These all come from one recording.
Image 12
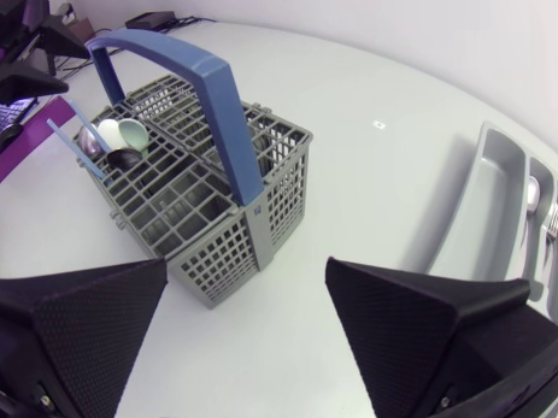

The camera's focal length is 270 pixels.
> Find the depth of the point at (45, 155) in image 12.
About 41.6 centimeters.
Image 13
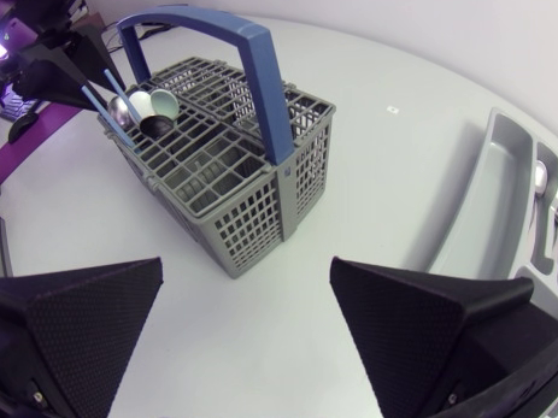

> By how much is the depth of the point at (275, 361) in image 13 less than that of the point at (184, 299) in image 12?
4.0 centimeters.
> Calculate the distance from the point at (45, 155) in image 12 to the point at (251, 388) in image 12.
About 58.1 centimeters.
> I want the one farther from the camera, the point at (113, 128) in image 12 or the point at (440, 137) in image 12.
The point at (440, 137) in image 12.
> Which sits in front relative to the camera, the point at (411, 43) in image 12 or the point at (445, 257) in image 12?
The point at (445, 257) in image 12.
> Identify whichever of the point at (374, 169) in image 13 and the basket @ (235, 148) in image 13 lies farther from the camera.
The point at (374, 169) in image 13.
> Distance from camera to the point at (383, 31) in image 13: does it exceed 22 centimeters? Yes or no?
Yes.
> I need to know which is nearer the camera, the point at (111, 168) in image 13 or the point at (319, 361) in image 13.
The point at (319, 361) in image 13.
